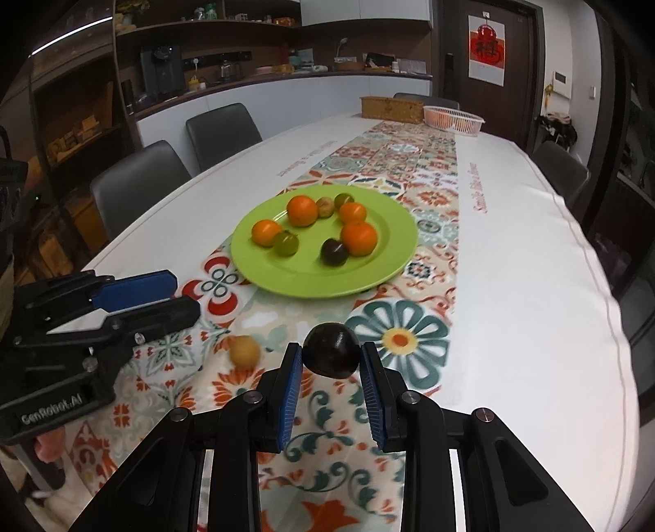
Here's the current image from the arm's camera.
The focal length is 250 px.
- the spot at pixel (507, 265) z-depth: 25.7 cm.
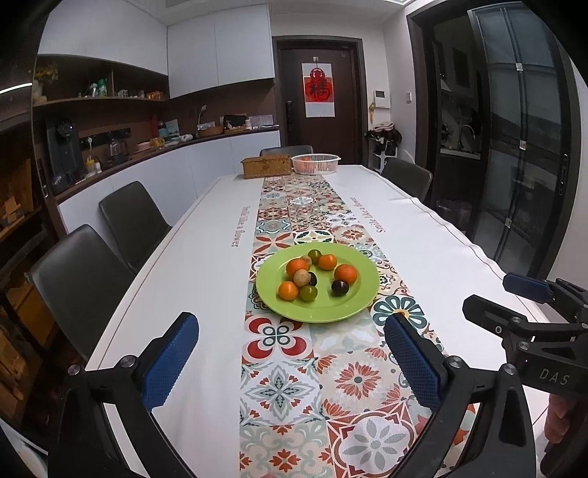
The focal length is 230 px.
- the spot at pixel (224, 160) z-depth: 195.2 cm.
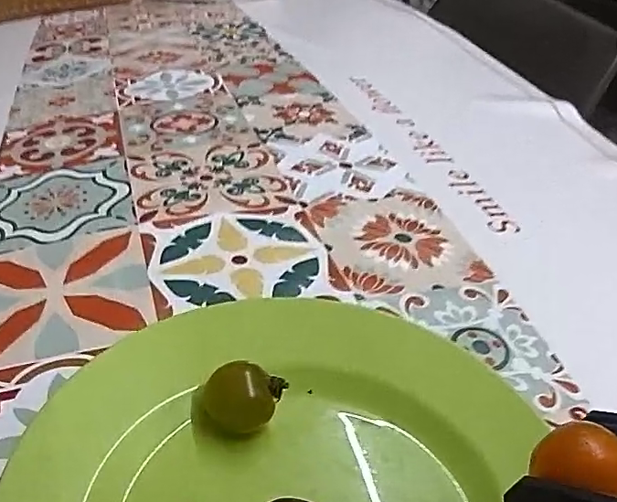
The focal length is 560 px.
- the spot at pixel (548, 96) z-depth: 62.5 cm.
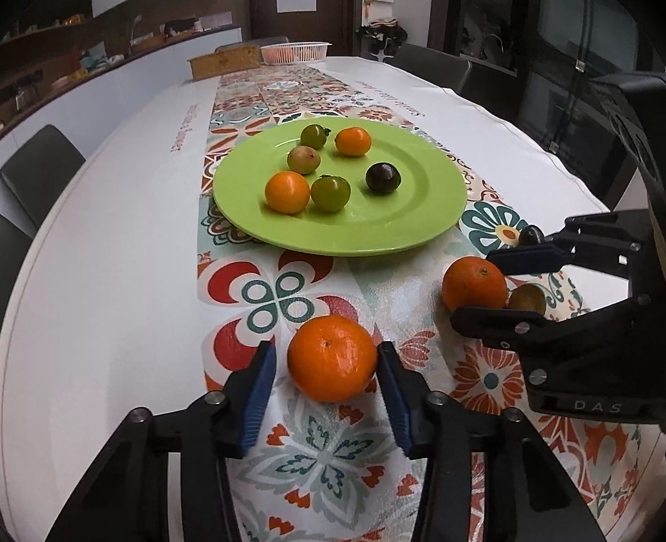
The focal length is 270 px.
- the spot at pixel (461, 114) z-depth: 41.7 cm.
